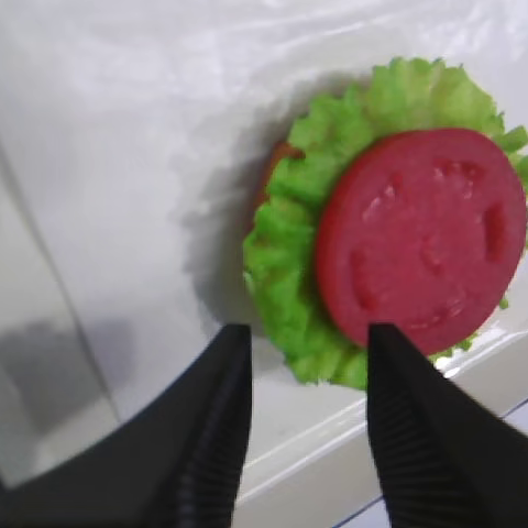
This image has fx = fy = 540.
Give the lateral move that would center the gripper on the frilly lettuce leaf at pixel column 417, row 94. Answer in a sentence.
To be in line with the frilly lettuce leaf at pixel column 417, row 94, the fingertips should slide 3.4 cm right.
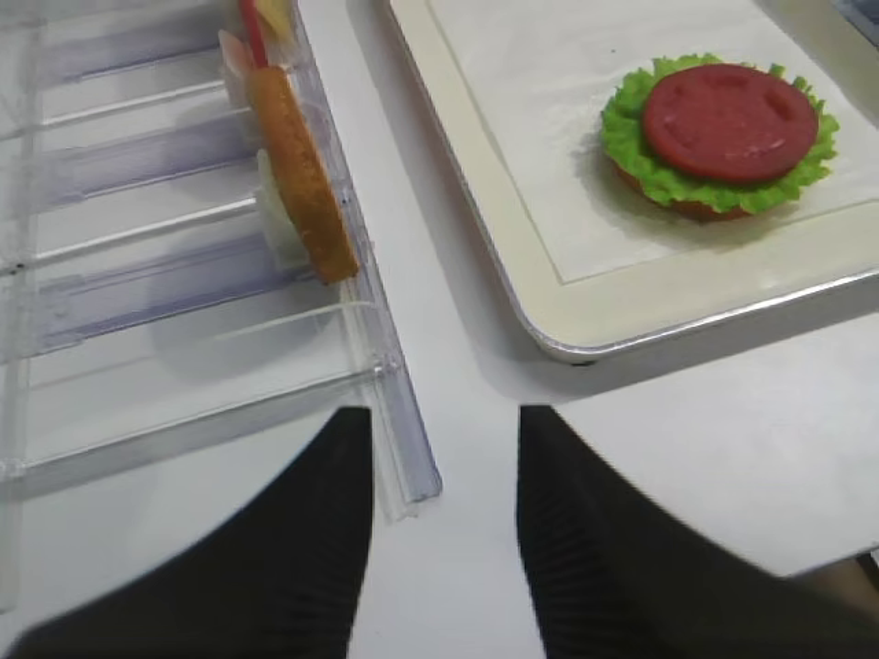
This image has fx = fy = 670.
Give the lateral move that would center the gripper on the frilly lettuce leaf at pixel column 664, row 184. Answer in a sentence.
To be in line with the frilly lettuce leaf at pixel column 664, row 184, the fingertips should slide 11.3 cm right.
